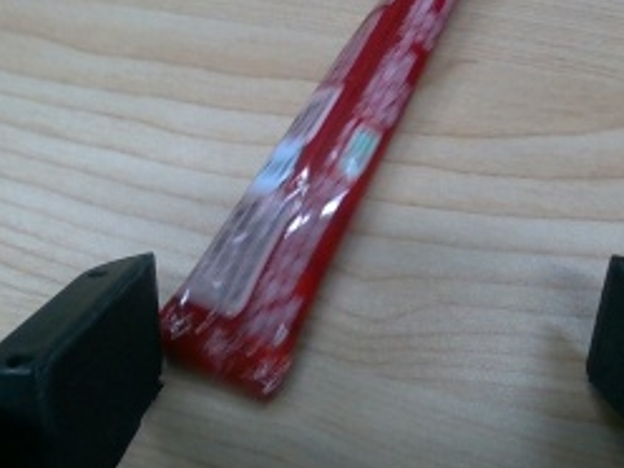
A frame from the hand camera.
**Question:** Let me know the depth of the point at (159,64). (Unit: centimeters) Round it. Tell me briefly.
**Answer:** 14 cm from the camera.

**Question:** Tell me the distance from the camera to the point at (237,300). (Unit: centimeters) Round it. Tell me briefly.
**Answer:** Depth: 10 cm.

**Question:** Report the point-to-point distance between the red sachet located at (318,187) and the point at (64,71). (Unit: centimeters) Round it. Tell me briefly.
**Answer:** Around 8 cm, point to point.

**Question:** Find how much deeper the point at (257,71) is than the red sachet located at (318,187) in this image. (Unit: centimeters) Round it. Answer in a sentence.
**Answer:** The point at (257,71) is 3 cm farther back.

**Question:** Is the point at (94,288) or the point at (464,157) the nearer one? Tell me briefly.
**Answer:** The point at (94,288), it seems.

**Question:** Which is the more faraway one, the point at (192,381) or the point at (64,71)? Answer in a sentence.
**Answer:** It's the point at (64,71).

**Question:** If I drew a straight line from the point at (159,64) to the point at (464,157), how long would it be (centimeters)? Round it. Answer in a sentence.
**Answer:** It comes to 8 cm.

